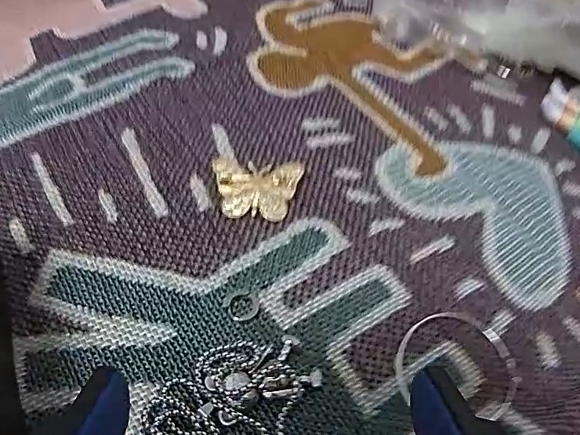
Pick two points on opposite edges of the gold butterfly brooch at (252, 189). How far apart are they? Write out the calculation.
True size ≈ 3.5 cm
Edge pixels: (217, 187), (294, 192)
Apparent size = √((294 − 217)² + (192 − 187)²) = 77 px
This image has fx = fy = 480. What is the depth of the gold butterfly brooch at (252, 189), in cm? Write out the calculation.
Depth = focal length × true size / apparent size = 480 × 3.5 / 77 = 21.8 cm
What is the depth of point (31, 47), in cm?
28.3
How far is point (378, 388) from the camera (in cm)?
16.8
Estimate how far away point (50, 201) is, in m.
0.207
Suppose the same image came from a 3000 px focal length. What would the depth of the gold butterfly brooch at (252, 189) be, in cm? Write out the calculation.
Depth = focal length × true size / apparent size = 3000 × 3.5 / 77 = 136.4 cm
